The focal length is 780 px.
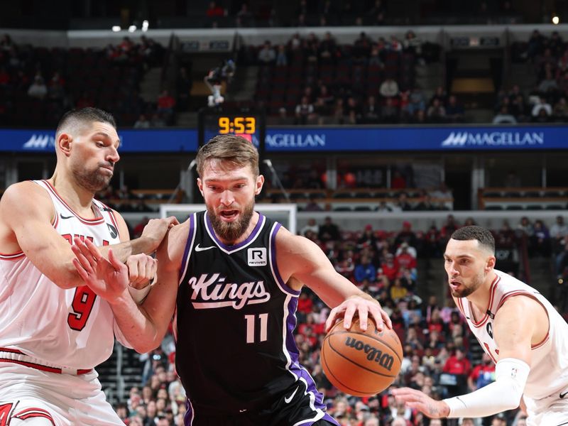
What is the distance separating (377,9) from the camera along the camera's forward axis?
89.1 feet

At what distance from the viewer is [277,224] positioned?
4.23 meters

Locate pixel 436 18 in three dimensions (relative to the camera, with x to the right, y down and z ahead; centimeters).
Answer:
(526, -674, 2698)

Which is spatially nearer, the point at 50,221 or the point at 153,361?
the point at 50,221

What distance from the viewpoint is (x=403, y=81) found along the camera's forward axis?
24.4 meters

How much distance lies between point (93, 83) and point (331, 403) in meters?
15.7

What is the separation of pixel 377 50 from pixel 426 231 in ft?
23.5

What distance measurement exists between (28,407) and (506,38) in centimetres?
2499

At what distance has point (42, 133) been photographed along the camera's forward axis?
75.9 ft

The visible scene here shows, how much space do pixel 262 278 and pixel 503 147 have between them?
19.4 meters

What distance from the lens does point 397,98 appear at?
77.7ft

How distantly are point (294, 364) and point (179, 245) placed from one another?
2.89 feet

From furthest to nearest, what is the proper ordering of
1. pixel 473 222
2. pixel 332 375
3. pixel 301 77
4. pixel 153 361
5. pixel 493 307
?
1. pixel 301 77
2. pixel 473 222
3. pixel 153 361
4. pixel 493 307
5. pixel 332 375

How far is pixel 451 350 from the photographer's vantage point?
13.9 meters

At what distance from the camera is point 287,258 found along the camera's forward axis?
4.08 metres

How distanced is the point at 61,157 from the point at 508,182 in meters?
21.1

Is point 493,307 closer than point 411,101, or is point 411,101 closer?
point 493,307

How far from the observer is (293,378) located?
4.14 m

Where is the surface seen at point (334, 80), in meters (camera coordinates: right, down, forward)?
(1.58, -4.12, 24.28)

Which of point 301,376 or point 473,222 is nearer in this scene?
point 301,376

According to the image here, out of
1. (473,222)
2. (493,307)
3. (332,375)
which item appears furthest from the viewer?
(473,222)

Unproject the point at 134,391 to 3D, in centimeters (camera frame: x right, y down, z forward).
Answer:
(-257, 306, 1340)

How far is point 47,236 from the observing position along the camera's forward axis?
400 centimetres
